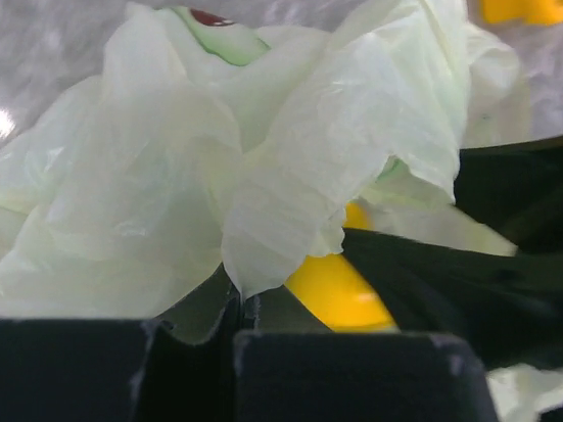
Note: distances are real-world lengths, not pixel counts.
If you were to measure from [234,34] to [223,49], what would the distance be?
0.02m

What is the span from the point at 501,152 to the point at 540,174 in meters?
0.02

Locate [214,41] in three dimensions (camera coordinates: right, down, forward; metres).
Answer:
(-0.036, -0.091, 0.212)

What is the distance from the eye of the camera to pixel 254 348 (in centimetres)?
3.3

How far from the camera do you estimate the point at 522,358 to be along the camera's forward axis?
0.14m

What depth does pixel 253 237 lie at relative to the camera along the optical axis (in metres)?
0.11

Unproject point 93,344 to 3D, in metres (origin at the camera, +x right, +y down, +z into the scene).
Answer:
(-0.015, 0.011, 0.032)

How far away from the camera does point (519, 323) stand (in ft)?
0.46

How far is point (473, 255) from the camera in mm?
152

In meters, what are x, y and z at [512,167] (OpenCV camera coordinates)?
(0.118, -0.022, 0.206)

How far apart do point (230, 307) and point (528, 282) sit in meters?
0.10

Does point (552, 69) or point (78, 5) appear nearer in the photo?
point (78, 5)

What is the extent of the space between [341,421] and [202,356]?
0.02m

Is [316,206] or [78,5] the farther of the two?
[78,5]

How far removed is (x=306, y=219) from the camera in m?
0.11

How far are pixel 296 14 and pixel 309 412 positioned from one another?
27.3cm

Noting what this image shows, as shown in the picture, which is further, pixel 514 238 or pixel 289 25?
pixel 289 25

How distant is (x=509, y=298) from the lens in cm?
13.6

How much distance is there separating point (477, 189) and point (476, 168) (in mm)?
14

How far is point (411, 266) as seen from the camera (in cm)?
16.5

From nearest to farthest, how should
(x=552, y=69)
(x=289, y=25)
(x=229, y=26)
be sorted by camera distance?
1. (x=229, y=26)
2. (x=289, y=25)
3. (x=552, y=69)

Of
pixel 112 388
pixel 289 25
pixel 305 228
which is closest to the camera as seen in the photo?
pixel 112 388

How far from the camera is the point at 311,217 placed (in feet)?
0.37
